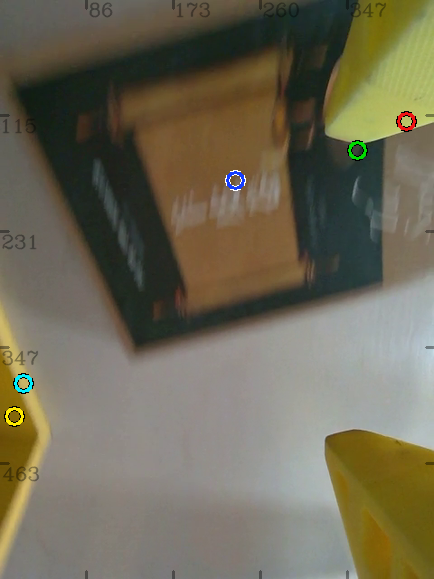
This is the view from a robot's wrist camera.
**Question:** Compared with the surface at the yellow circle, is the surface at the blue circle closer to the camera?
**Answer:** Yes

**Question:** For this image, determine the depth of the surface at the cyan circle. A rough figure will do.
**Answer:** 21 centimetres

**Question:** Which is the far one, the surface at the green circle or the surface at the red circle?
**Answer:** The surface at the green circle

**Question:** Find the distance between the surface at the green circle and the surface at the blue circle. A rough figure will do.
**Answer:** 5 centimetres

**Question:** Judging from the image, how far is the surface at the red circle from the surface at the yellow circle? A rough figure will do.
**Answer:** 24 centimetres

